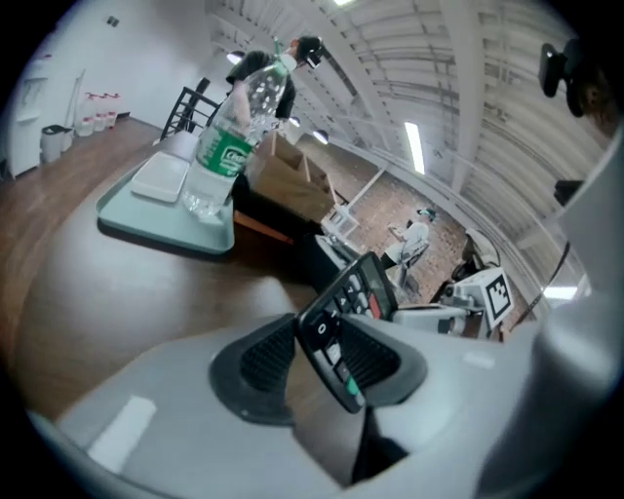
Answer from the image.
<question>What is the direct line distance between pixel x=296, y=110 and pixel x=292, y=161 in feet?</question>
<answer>20.2 ft.</answer>
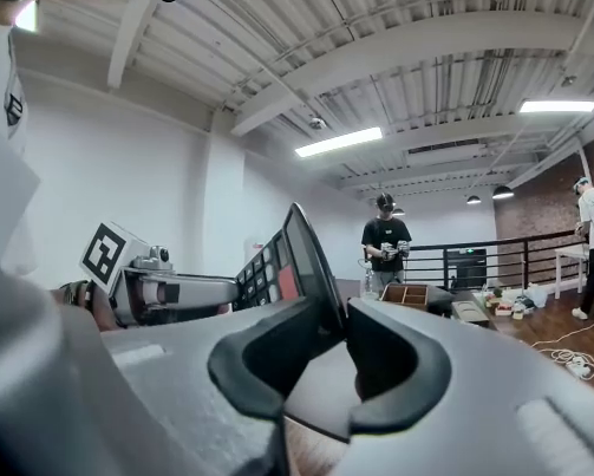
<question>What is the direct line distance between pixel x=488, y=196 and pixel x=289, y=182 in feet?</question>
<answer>18.7 ft.</answer>
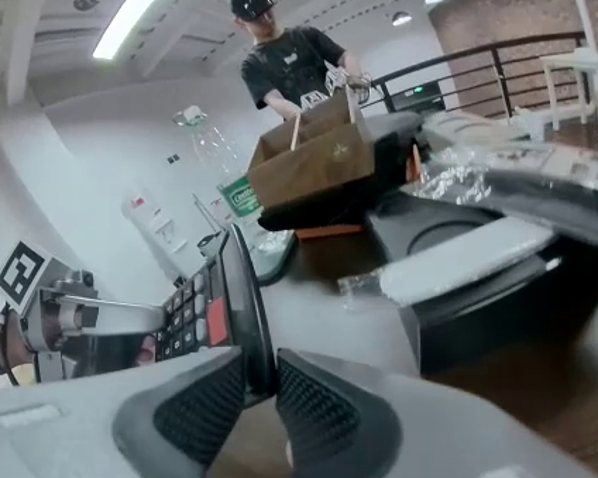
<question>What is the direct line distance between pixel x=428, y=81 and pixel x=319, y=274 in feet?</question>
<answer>25.1 ft.</answer>
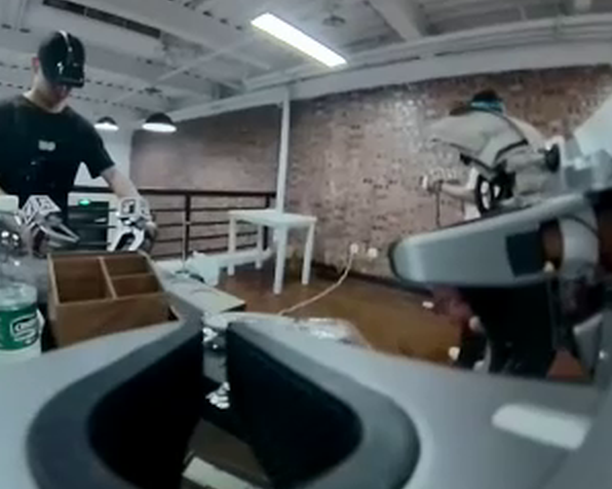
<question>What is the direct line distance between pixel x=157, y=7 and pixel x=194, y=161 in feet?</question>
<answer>11.1 ft.</answer>
